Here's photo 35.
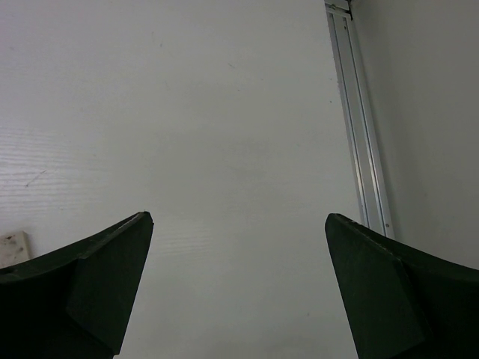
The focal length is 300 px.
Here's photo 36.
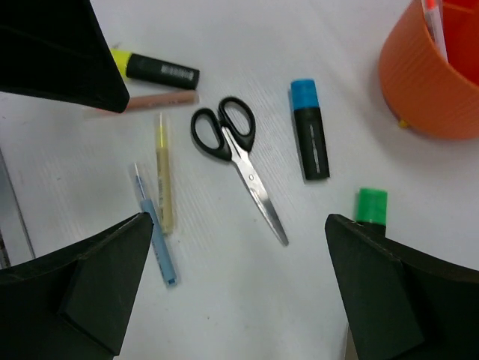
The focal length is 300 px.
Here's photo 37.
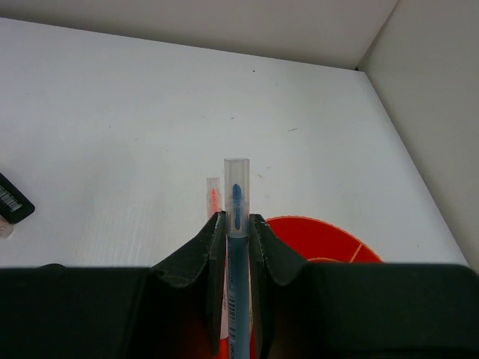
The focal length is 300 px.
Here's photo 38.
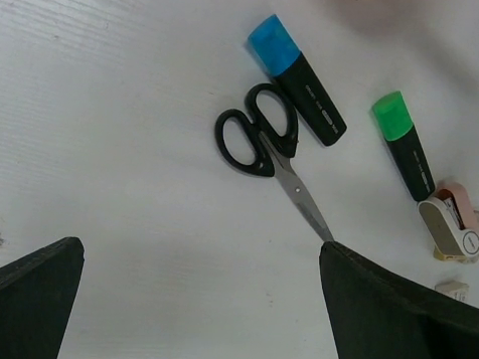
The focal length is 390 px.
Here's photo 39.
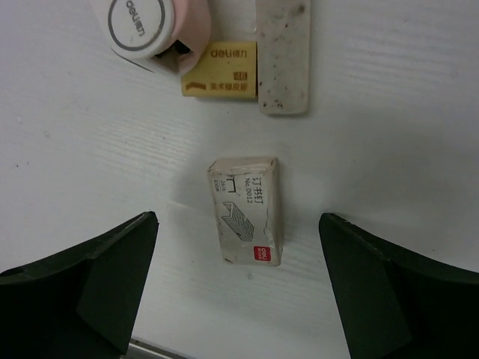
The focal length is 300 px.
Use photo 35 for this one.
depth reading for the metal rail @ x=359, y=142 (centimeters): 45.7
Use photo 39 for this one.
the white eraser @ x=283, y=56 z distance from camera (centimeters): 11.3
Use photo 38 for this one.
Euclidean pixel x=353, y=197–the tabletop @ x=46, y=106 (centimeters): 24.9
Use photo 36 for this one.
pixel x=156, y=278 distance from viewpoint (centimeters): 26.2
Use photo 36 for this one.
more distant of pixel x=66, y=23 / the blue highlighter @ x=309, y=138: blue highlighter @ x=309, y=138
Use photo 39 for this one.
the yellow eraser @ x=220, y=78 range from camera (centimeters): 12.0
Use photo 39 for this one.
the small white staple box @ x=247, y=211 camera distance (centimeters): 13.8
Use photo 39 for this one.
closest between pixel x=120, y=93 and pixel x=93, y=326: pixel x=93, y=326
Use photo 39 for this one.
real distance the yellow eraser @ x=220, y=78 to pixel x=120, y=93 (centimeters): 5.6
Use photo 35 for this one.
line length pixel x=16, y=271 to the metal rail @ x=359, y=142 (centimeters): 46.2
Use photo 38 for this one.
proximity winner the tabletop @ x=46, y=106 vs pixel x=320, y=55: tabletop @ x=46, y=106
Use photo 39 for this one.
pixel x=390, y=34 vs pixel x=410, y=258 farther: pixel x=390, y=34
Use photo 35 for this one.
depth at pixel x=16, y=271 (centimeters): 7.5
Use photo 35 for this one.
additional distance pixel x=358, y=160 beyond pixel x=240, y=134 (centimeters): 8.6
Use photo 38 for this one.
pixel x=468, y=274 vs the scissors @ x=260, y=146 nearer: scissors @ x=260, y=146
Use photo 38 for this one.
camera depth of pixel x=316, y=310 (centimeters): 34.9
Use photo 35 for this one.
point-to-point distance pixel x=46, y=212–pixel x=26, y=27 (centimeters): 19.3
